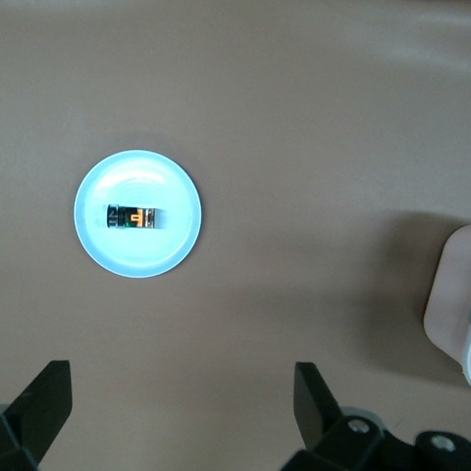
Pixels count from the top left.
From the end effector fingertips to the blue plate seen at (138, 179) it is 43.2 cm.
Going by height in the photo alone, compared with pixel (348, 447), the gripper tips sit higher.
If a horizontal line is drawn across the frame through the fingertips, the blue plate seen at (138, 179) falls above it.
